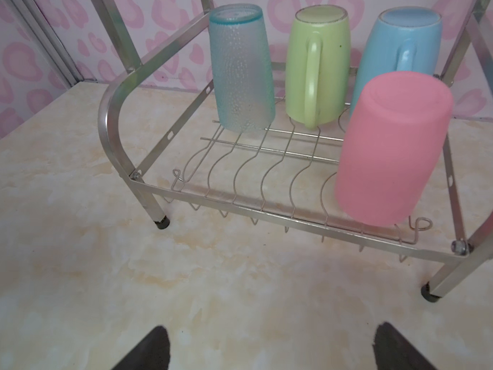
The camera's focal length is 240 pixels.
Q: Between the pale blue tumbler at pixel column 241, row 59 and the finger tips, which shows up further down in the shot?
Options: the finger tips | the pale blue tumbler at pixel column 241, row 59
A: the finger tips
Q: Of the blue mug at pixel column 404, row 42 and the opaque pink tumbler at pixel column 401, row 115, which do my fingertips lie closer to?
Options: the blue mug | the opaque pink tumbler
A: the opaque pink tumbler
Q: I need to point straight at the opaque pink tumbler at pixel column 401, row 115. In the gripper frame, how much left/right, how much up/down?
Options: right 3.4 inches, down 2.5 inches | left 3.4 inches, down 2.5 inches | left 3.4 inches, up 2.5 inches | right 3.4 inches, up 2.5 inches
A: right 3.4 inches, up 2.5 inches
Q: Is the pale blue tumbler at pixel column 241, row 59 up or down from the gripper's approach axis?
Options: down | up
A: up
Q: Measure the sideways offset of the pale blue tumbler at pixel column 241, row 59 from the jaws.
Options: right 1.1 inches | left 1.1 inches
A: left 1.1 inches
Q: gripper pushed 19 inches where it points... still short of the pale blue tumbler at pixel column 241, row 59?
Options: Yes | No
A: No
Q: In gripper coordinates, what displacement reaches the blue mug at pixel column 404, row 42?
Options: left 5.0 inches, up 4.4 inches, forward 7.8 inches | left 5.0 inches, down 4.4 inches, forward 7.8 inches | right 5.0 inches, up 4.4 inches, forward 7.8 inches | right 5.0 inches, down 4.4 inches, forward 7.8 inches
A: right 5.0 inches, up 4.4 inches, forward 7.8 inches
